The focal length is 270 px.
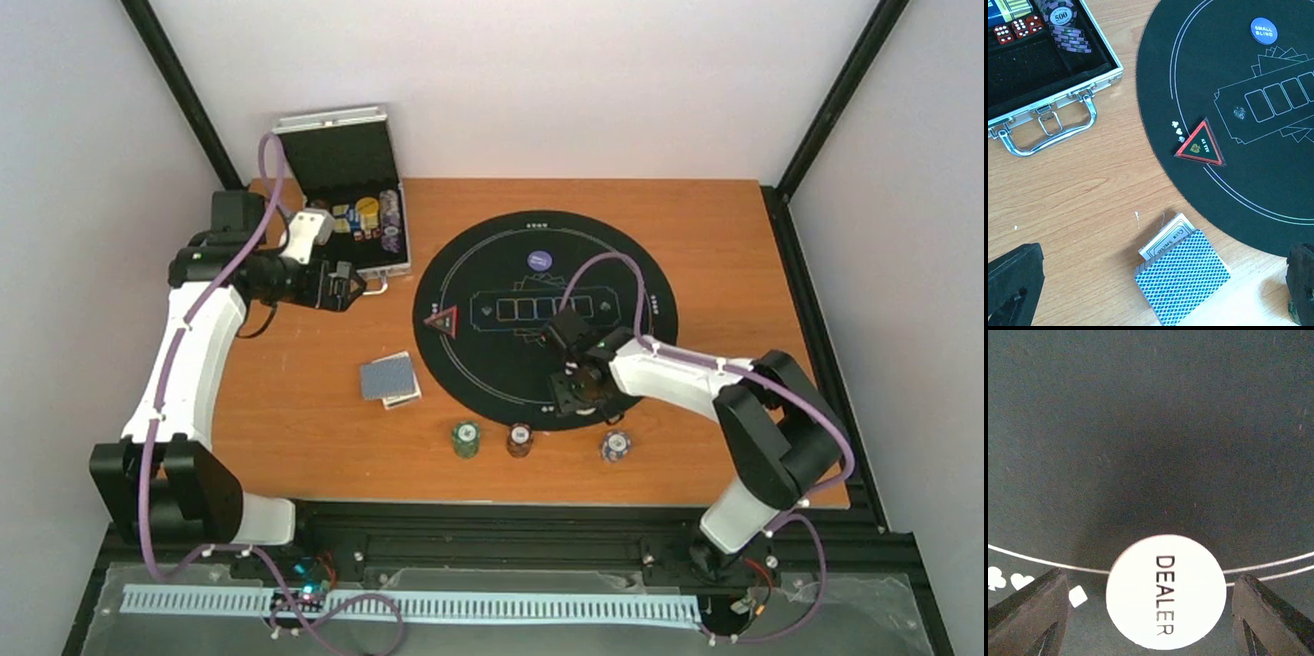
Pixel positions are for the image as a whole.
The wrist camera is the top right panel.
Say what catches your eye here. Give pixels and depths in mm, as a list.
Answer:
- mat (1179, 61): 368 mm

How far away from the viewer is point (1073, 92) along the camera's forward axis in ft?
0.977

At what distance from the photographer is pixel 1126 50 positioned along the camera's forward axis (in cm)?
35.7

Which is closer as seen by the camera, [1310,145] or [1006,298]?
[1006,298]

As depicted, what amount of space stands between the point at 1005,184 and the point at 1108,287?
6.21 inches

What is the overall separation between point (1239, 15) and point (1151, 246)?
0.372 meters

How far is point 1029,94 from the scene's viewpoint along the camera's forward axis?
0.279 m

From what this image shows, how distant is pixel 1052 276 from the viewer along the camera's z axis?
0.280m

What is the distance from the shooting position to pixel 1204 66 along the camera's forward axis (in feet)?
1.228

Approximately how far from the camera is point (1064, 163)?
30.9 centimetres

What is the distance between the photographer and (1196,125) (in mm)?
351

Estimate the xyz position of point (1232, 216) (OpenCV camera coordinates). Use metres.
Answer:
(0.103, 0.068, 0.332)

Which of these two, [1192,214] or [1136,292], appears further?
[1192,214]

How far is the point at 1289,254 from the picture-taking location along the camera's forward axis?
33.6cm

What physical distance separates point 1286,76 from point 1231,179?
0.196 m

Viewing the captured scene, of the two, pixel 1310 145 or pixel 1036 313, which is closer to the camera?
pixel 1036 313

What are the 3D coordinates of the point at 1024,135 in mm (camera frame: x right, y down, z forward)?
(-143, -31, 306)

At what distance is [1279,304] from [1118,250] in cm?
21.3
